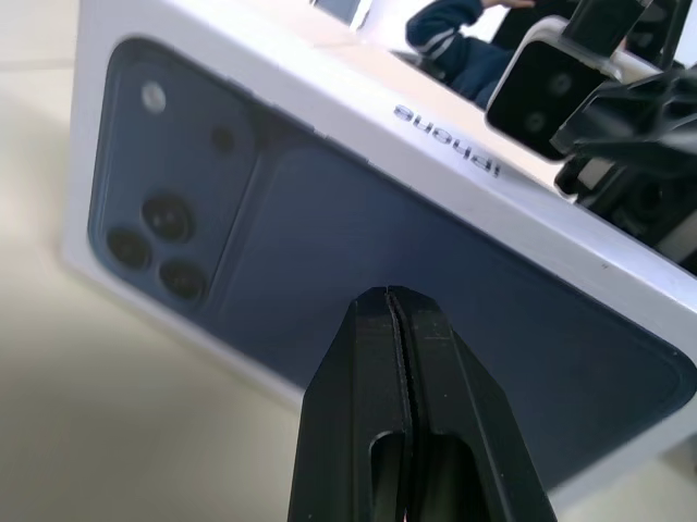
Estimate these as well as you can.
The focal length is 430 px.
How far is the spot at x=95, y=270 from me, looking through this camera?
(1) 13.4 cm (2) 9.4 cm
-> 1
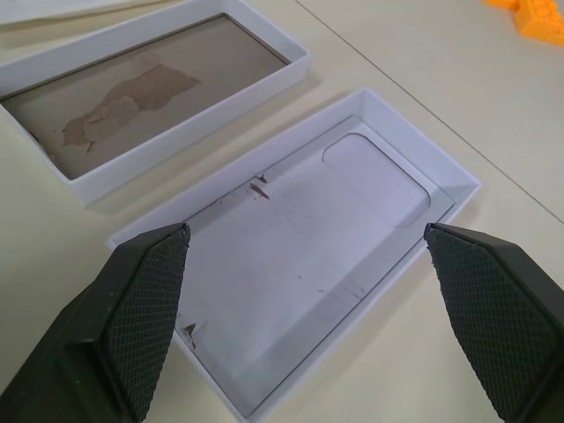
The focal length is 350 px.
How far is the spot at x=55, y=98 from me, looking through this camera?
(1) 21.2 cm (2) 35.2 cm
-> 1
